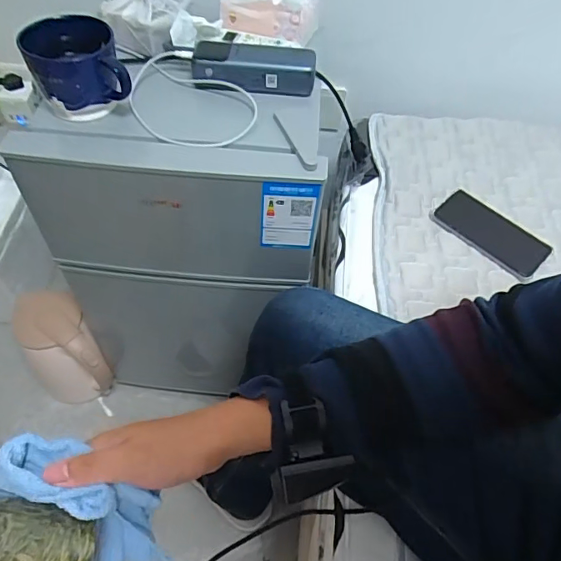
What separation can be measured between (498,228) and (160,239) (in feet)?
1.60

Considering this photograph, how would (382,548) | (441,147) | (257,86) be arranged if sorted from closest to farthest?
(382,548) < (257,86) < (441,147)

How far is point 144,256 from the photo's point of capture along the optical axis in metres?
0.67

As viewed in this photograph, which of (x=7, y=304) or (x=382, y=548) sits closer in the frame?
(x=382, y=548)

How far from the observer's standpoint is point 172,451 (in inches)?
13.75

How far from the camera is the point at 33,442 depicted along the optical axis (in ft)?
1.11

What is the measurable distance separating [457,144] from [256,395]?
635 mm

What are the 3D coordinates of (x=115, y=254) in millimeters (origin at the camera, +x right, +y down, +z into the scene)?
(-236, -36, 671)

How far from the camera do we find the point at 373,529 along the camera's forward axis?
474 millimetres

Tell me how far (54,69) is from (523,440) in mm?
615

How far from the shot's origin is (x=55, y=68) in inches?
21.11

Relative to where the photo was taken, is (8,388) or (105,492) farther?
(8,388)

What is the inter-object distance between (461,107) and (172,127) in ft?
1.94

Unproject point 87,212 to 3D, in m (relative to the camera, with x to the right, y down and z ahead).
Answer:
(-0.250, -0.086, 0.610)

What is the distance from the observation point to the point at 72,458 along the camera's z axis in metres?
0.34

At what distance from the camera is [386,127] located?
82.9 cm

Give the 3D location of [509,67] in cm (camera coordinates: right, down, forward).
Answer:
(41.7, -38.7, 90.4)

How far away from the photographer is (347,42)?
82.7cm

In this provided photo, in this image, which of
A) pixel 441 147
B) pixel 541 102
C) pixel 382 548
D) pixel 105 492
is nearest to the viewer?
pixel 105 492

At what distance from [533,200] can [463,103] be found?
303mm

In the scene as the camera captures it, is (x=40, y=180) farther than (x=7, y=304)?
No

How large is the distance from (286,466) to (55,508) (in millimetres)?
175

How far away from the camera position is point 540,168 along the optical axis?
80.4 cm
